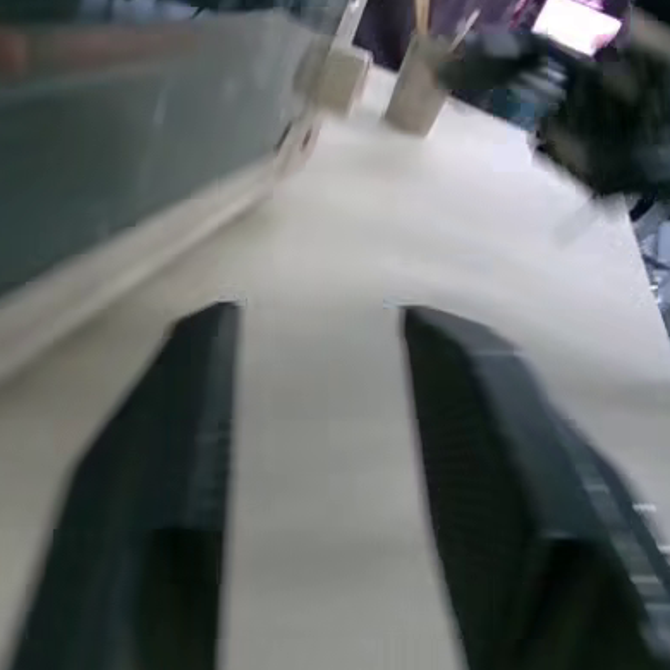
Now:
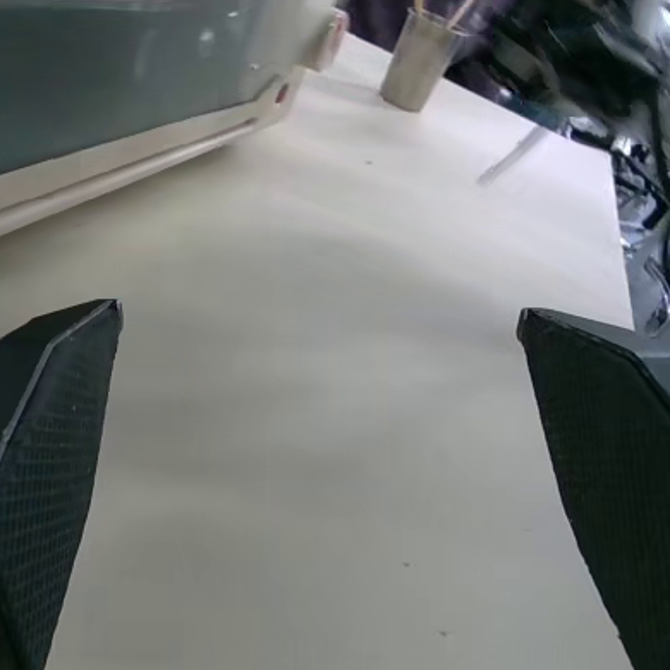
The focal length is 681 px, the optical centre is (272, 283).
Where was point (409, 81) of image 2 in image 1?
[415, 104]
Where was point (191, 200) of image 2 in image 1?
[219, 261]
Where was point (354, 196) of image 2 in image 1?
[381, 240]
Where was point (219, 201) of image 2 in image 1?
[247, 260]
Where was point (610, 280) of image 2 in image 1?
[644, 309]
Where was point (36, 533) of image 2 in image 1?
on the gripper
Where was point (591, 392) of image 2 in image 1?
on the gripper
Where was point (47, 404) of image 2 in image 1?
on the gripper
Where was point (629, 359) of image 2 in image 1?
on the gripper
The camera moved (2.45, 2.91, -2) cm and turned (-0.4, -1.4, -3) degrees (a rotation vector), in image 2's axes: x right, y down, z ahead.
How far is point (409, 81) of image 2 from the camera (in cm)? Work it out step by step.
Same point in image 1: (415, 104)
Lens distortion: small
Corrected for the turn = (415, 104) rotated by (0.4, 1.4, 3) degrees = (442, 106)
Shift in x = 442 - 409 = 33 px
Pixels from centre = 442 - 272 = 170 px
Depth = (focal length * move right - pixels from centre * move ahead) / shift = (681 * 2.45 - 170 * (-2)) / 33 = (1668.45 - (-340)) / 33 = 2008.45 / 33 = 60.9 cm
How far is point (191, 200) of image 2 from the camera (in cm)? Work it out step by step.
Same point in image 1: (219, 261)
Lens distortion: small
Corrected for the turn = (219, 261) rotated by (0.4, 1.4, 3) degrees = (237, 254)
Shift in y = 254 - 200 = 54 px
Pixels from centre = 254 - 283 = -29 px
Depth = (focal length * move down - pixels from centre * move ahead) / shift = (681 * 2.91 - (-29) * (-2)) / 54 = (1981.71 - 58) / 54 = 1923.71 / 54 = 35.6 cm
